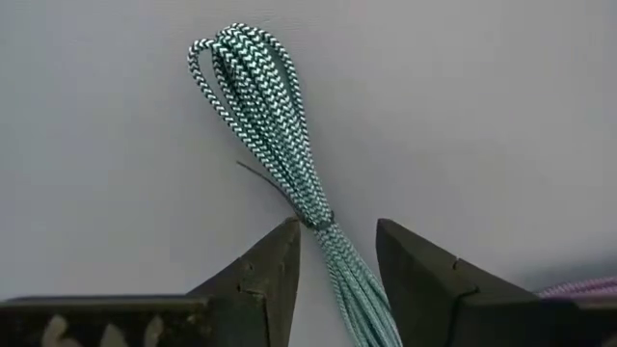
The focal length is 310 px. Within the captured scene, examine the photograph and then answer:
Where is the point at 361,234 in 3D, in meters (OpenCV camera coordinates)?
(0.024, 0.028, 0.150)

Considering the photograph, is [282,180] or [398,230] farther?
[282,180]

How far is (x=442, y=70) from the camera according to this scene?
0.444ft

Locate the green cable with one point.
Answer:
(280, 125)

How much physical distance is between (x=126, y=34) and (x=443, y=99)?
0.135 m

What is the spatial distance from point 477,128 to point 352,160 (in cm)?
6.0

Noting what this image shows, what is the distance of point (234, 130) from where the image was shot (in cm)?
12.3

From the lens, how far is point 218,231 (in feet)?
0.475

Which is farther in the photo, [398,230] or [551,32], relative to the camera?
[551,32]

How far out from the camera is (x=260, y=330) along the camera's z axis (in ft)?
0.173

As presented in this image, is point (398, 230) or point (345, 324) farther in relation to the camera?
point (345, 324)

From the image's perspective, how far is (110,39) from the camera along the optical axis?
0.403 ft

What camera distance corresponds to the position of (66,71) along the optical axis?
124mm

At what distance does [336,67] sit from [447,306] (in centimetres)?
10.2

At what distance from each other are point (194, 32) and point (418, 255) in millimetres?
117

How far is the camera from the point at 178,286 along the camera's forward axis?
150 mm

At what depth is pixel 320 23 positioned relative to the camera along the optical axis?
127mm

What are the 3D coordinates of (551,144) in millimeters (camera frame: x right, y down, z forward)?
(114, -15, 147)
